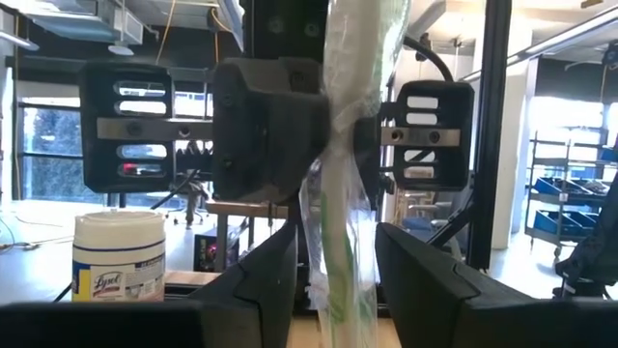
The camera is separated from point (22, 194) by 4.4 meters.
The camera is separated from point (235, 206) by 1.9 meters.
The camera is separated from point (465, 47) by 4.5 meters.
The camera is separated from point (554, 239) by 3.6 meters.
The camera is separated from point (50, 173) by 4.4 meters.
